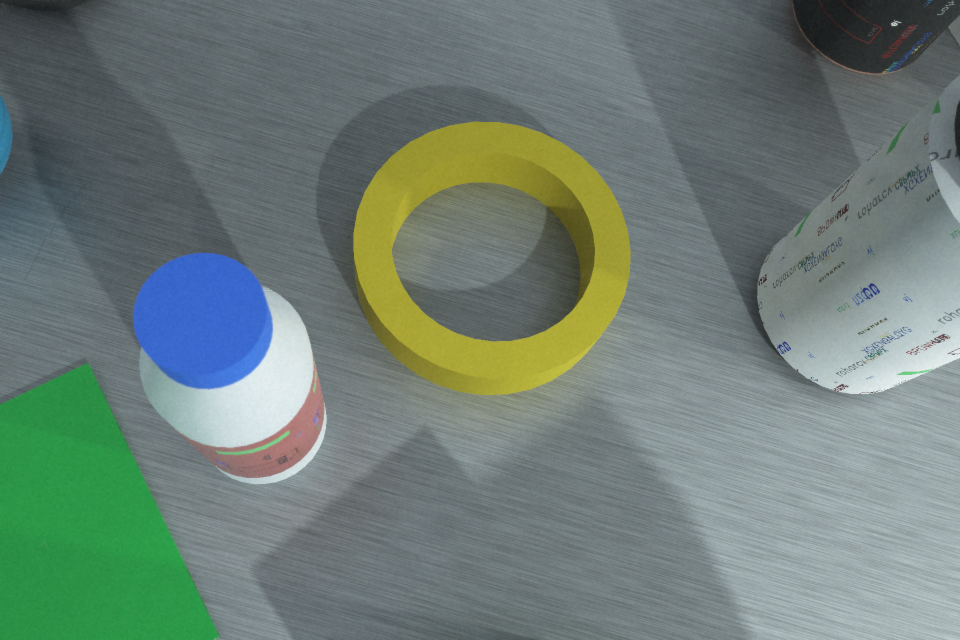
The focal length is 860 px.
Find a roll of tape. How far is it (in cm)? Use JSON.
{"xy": [526, 173], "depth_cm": 33.9}
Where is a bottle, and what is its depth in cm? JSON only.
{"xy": [230, 367], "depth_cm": 19.6}
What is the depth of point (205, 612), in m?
0.28
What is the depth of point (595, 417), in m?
0.33
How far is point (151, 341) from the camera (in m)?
0.20
